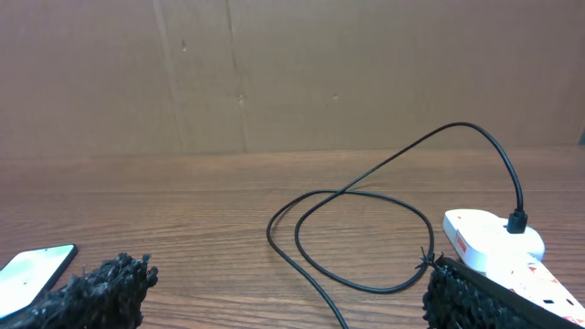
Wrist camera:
Query: Would the socket at (498, 241) remain out ahead of the end effector after it moves 7 centimeters forward?
Result: yes
Query: Estimate how far the socket at (498, 241) sits to the left or right of the gripper tips. I need it in cm. Roughly is fine. Answer in a sentence.
Result: The side-to-side move that centers the gripper on the socket at (498, 241) is 21 centimeters to the right.
